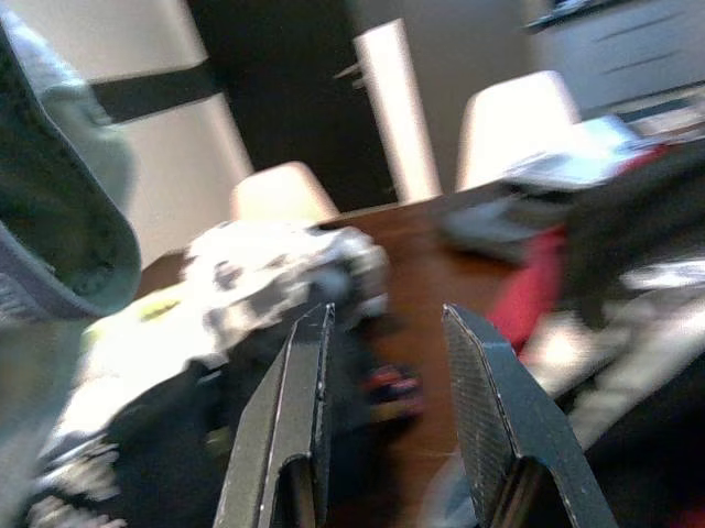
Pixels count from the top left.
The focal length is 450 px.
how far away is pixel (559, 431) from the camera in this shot 7.0 centimeters.
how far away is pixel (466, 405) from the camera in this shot 9.0 centimeters.
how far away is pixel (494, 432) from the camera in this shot 7.5 centimeters.
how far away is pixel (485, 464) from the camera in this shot 7.8 centimeters.
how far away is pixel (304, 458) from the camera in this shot 6.5 centimeters.
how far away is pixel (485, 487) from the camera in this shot 7.8 centimeters.
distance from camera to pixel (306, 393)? 7.6 centimeters.
